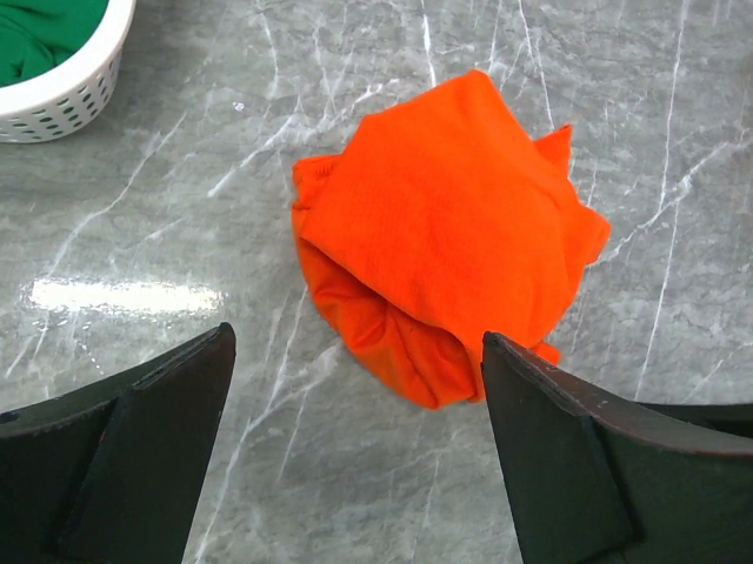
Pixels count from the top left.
Q1. Quick one: is the basket located at (48, 106) leftward of the tool tip? Reply YES or NO.
A1. YES

Q2. Give me the depth of the basket located at (48, 106).
A2. About 0.199 m

Q3. In which lateral direction, left or right, does the orange cloth located at (445, 232) sit relative to the gripper?
A3. Right

Q4. Please tell me the depth of the orange cloth located at (445, 232) as seen from the camera.
A4. About 0.271 m

